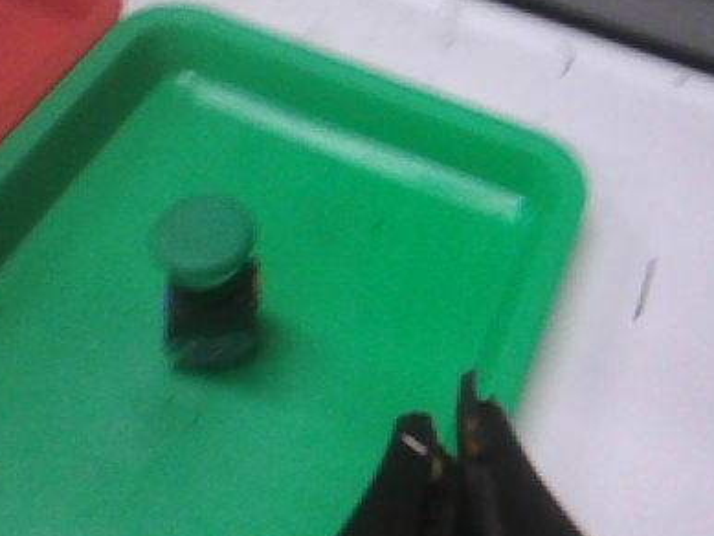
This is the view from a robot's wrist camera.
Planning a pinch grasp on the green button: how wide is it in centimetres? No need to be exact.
4 centimetres.
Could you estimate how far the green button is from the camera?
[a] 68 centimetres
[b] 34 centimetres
[b]
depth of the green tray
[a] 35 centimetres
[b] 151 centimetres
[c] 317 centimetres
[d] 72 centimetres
[a]
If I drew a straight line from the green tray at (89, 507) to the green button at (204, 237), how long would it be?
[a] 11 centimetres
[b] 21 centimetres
[a]
